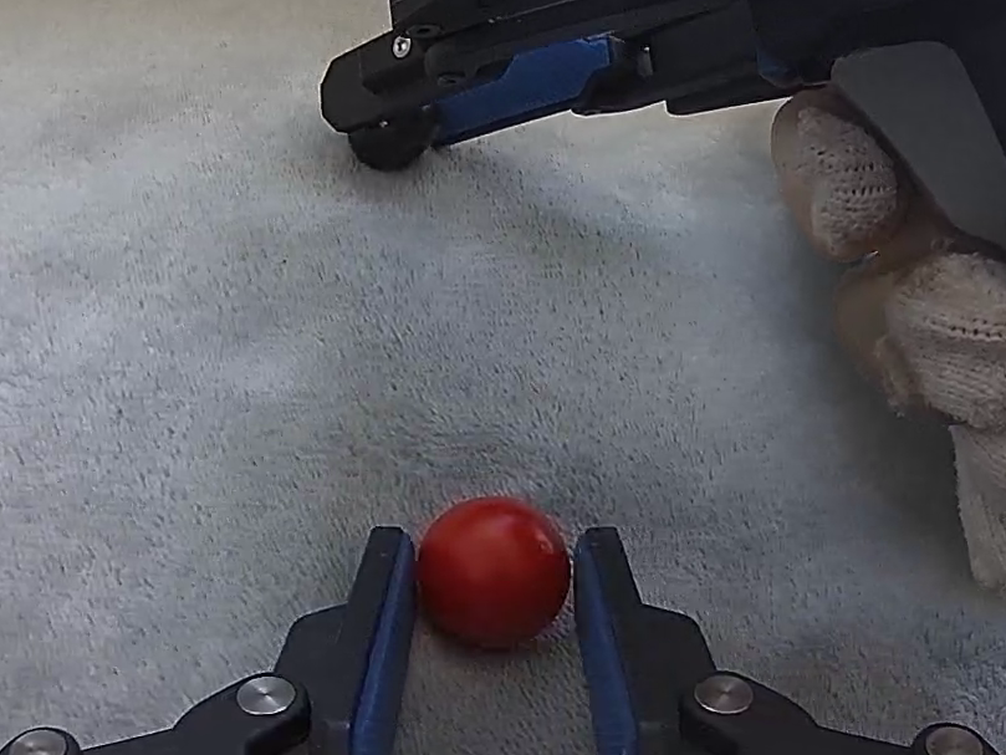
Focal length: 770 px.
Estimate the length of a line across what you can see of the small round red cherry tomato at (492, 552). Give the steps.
True span ≈ 2.5 cm
Opposite edges: (488, 497), (500, 652)
Span in pixels = sqrt((500 - 488)^2 + (652 - 497)^2) = 155 px
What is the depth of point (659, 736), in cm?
7.4
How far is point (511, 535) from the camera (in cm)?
11.6
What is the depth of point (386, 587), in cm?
10.5
